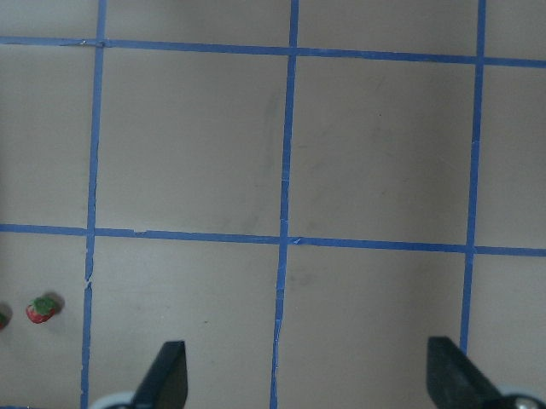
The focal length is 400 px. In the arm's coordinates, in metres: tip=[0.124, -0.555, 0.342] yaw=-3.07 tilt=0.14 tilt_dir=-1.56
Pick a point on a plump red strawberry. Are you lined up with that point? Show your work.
Plump red strawberry: at (43, 308)
Going straight down, the gripper lands at: (285, 261)
Error right in the picture ≈ -0.296 m
Error up in the picture ≈ -0.049 m
Picture right, in the arm's axes = (cos(yaw), sin(yaw)) = (cos(-3.07), sin(-3.07)) = (-0.997, -0.072)
Picture up, in the arm's axes = (-sin(yaw), cos(yaw)) = (0.072, -0.997)
Move = error right * picture right + error up * picture up = -0.296 * (-0.997, -0.072) + (-0.049) * (0.072, -0.997) = (0.292, 0.070) m
Goal = tip + move = (0.124, -0.555) + (0.292, 0.070) = (0.416, -0.485) m
Distance to move = sqrt(0.292^2 + 0.070^2) = 0.300 m
Lined up (within 0.02 m)? 0.300 >= 0.02, so no
